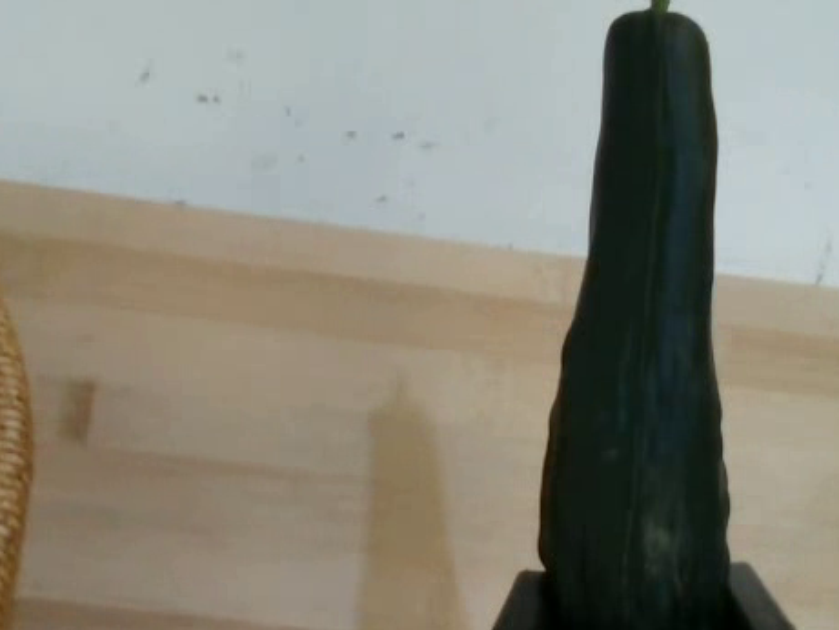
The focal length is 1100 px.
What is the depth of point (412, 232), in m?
0.391
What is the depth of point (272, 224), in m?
0.374
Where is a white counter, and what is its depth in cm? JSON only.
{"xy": [299, 110], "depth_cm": 41.2}
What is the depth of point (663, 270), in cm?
17.7
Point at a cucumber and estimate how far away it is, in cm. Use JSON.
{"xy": [639, 492], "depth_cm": 16.6}
